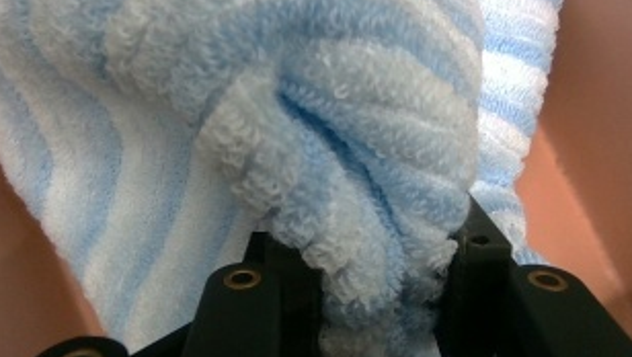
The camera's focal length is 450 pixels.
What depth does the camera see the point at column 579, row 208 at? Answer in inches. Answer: ~6.5 in
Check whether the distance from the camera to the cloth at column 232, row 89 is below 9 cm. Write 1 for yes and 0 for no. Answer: 1
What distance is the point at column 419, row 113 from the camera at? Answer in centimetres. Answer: ~7.7 cm
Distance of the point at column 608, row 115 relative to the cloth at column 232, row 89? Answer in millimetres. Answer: ~136 mm
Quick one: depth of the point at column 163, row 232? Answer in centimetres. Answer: ~9.6 cm
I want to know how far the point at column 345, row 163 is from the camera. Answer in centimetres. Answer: ~7.8 cm
